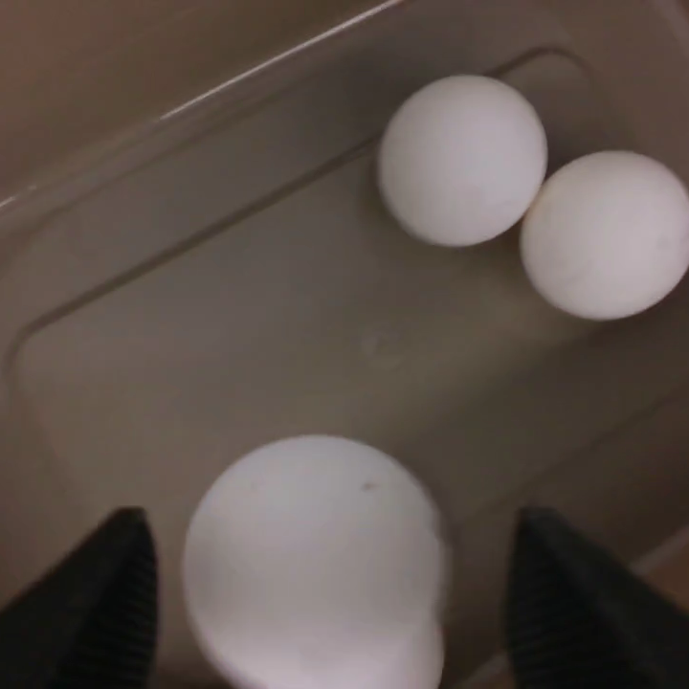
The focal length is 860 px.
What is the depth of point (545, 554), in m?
0.10
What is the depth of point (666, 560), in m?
0.23
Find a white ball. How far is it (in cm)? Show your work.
Position in the image: (462, 144)
Edge pixels: (462, 76), (462, 245)
Span in the image = 245 - 76 = 169 px
Actual span: about 4.1 cm
Distance from the camera = focal length * actual span / span in the image = 860 * 4.1 / 169 = 20.9 cm
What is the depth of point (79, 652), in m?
0.08
